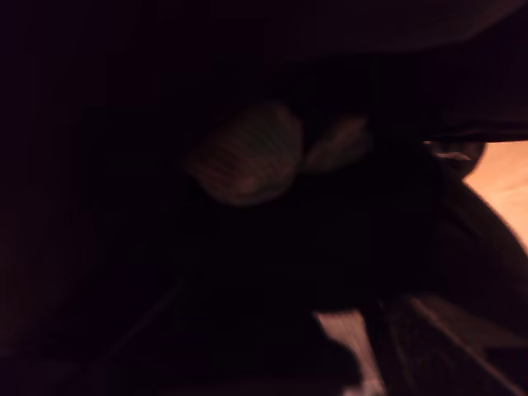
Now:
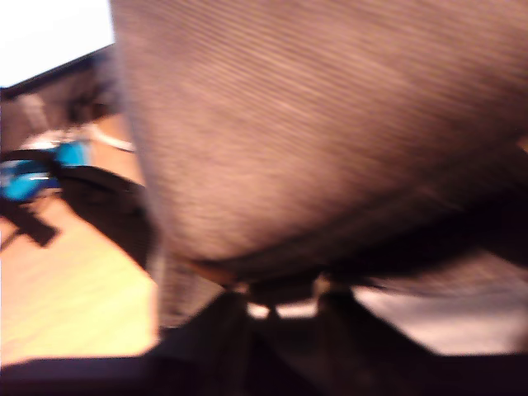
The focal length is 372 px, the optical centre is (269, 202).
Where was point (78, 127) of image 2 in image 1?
out of view
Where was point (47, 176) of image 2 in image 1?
out of view
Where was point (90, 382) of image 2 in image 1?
on the gripper
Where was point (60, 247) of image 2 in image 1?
out of view
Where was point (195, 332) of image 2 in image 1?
on the gripper
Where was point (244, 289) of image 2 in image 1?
on the gripper
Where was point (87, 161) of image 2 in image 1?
out of view
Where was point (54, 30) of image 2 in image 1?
out of view
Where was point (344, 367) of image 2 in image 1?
on the gripper
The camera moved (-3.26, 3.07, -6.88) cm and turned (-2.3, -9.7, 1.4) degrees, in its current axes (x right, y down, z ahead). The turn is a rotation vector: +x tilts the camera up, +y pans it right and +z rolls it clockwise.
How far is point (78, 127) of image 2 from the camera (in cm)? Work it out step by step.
In image 1: out of view, so can't triangulate
Depth ≈ 53.8 cm
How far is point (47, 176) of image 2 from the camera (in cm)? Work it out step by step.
In image 1: out of view, so can't triangulate
Depth ≈ 46.6 cm
